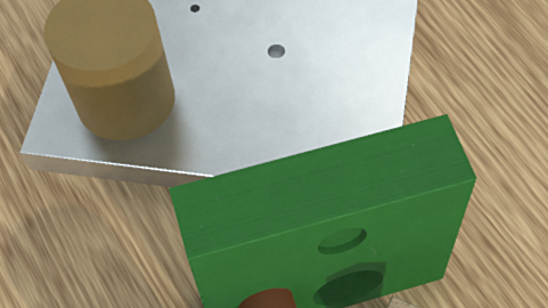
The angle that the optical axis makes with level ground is 58°.
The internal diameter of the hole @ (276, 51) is 0.4 in.
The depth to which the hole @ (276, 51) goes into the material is 0.2 in.
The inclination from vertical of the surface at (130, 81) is 0°.
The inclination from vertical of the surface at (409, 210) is 0°.
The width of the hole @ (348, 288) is 1.4 in.
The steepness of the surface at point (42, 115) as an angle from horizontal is 0°.
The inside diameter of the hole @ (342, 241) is 0.8 in.
